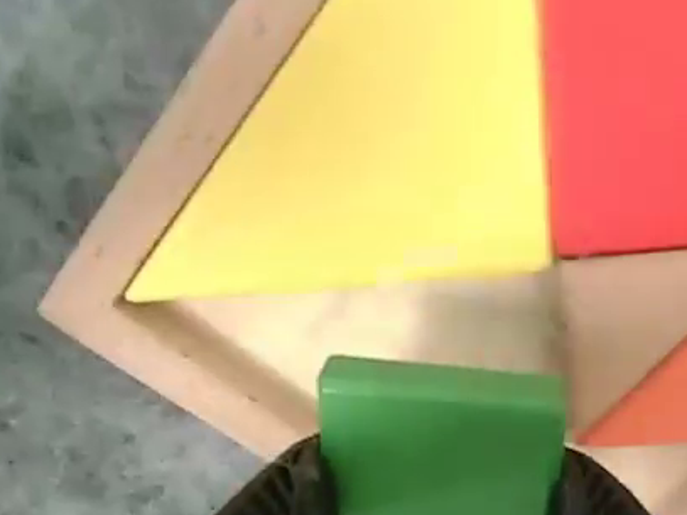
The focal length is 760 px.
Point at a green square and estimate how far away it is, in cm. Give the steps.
Position in the image: (444, 456)
Edge pixels: (325, 458), (556, 480)
Size in pixels = √((556 − 325)² + (480 − 458)²) = 232 px
Real size ≈ 3.3 cm
Depth = focal length × real size / size in pixels = 760 × 3.3 / 232 = 10.8 cm
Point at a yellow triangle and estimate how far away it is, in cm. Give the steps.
Position in the image: (384, 162)
Edge pixels: (324, 6), (339, 286)
Size in pixels = √((339 − 324)² + (286 − 6)²) = 280 px
Real size ≈ 4.1 cm
Depth = focal length × real size / size in pixels = 760 × 4.1 / 280 = 11.1 cm
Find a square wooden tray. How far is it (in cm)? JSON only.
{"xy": [238, 363], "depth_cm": 13.4}
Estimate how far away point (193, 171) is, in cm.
11.7
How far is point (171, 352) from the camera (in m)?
0.128
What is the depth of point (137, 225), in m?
0.120
